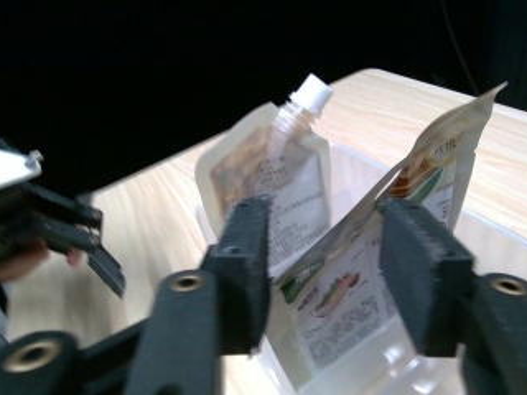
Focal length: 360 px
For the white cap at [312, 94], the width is 1.7 centimetres.
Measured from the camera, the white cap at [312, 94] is 20.6 centimetres away.
